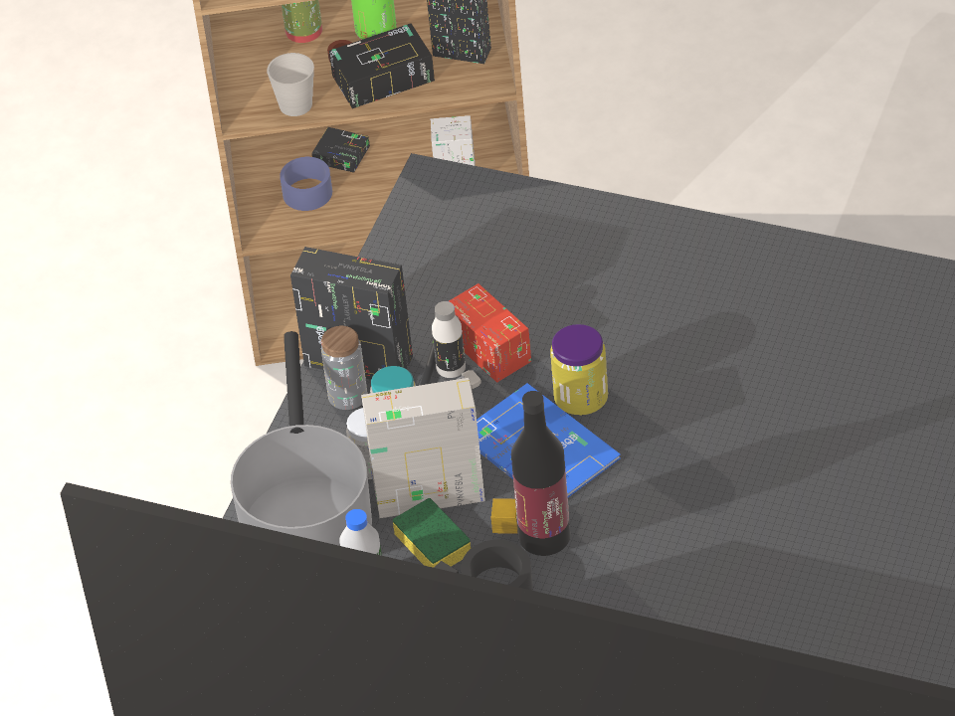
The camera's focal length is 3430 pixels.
1. Which of the spot at (146, 389) and the jar at pixel (579, 369) is the camera farther from?
The spot at (146, 389)
2. How far is the box at pixel (352, 305) away from the bottle at pixel (448, 341)?
16 centimetres
3. Could you estimate how far the spot at (434, 507) is from the camera?
505 centimetres
4. Quick one: the box at pixel (352, 305) nearer the lens than the spot at (949, 130)?
Yes
